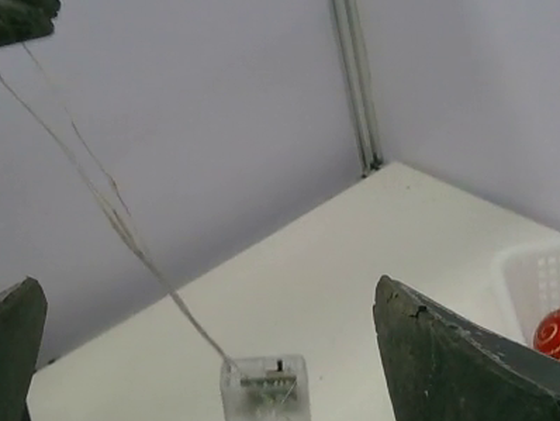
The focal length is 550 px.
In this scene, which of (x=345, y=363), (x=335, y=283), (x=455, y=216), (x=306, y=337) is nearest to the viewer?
(x=345, y=363)

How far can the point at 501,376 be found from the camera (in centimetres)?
8.9

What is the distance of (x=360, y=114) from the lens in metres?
0.98

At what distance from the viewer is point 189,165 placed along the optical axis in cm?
85.3

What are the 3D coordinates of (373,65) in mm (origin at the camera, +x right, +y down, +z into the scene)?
(150, -235, 919)

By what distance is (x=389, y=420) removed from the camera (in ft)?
1.92

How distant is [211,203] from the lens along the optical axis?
2.948ft

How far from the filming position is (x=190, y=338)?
2.460 feet

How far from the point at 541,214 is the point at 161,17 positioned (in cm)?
58.3

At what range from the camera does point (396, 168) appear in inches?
38.29

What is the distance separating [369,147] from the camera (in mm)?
1018

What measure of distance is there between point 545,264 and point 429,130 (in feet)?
1.11

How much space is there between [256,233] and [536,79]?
48.8cm

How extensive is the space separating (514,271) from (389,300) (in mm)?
503

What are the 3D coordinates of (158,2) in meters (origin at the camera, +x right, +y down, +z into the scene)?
(-0.165, -0.282, 0.736)

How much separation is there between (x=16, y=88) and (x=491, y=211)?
673mm

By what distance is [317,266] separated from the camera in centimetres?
81.1

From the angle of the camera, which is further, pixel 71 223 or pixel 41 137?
pixel 71 223

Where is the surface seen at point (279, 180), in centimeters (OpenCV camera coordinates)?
(-0.3, -5.1, 95.6)

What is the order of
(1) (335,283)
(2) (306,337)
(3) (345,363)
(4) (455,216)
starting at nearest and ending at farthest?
(3) (345,363) < (2) (306,337) < (1) (335,283) < (4) (455,216)

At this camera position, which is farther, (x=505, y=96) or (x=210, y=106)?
(x=210, y=106)

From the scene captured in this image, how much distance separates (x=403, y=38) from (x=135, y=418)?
64.4cm

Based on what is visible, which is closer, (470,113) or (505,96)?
(505,96)
